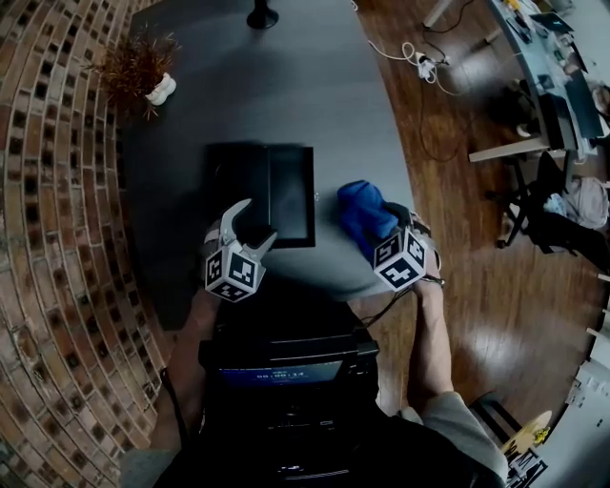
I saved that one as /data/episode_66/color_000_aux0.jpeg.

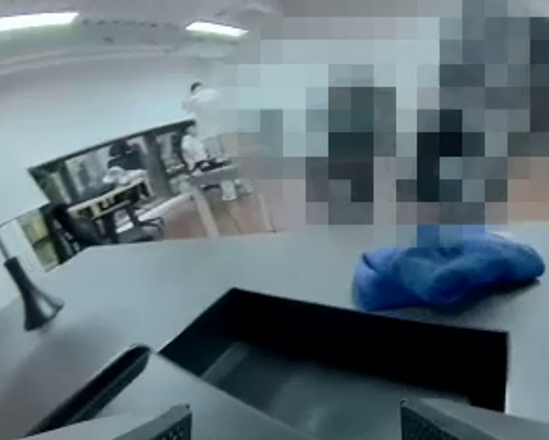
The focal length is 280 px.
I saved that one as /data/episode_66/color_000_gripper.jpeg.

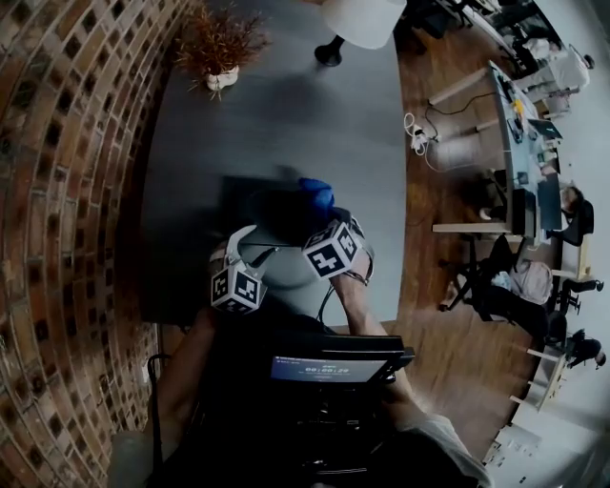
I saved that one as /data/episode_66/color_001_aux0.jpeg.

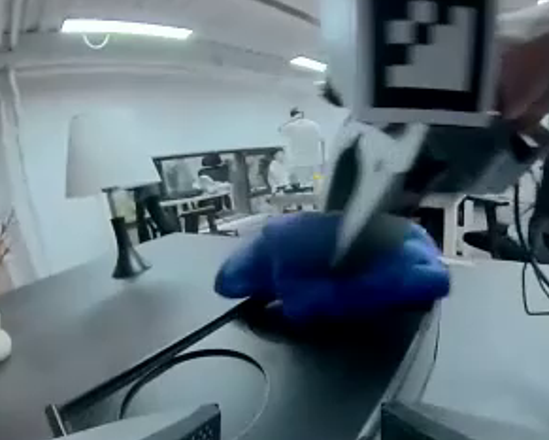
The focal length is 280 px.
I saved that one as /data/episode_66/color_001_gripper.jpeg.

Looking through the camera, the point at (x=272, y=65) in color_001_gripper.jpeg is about 168 inches away.
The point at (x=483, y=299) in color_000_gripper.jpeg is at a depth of 10 inches.
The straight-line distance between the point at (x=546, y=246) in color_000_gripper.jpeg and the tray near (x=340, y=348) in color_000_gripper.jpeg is 12 inches.
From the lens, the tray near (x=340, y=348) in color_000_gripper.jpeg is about 9 inches away.
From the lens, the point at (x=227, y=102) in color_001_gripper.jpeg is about 165 inches away.
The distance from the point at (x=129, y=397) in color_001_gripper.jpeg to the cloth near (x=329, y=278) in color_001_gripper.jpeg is 6 inches.
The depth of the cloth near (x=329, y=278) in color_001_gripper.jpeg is 7 inches.
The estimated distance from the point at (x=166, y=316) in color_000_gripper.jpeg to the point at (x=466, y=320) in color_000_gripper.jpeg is 14 inches.
